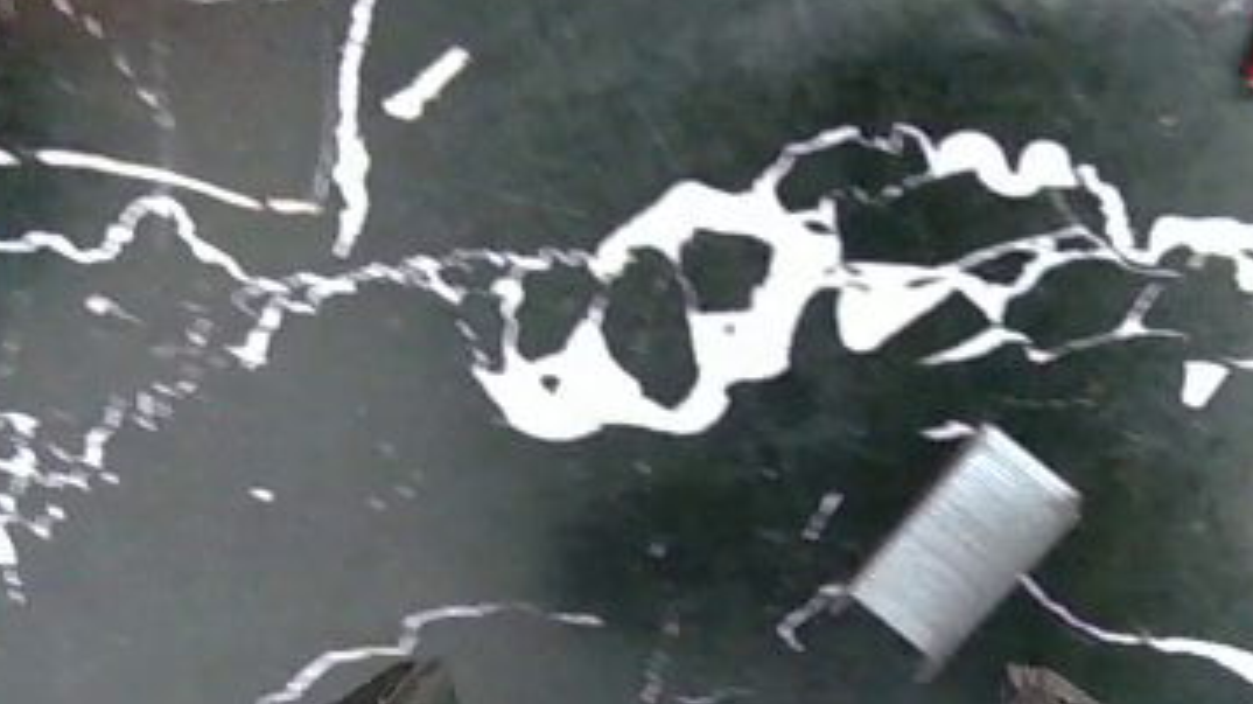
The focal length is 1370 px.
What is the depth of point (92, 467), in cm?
17.4
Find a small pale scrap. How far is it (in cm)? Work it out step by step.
Location: (995, 513)
Edges: (888, 624), (1039, 464)
Size in pixels = √((1039 - 888)² + (624 - 464)²) = 220 px
True size ≈ 2.5 cm
Depth = focal length × true size / size in pixels = 1370 × 2.5 / 220 = 15.6 cm
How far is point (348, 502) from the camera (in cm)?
16.6
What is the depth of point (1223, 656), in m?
0.15
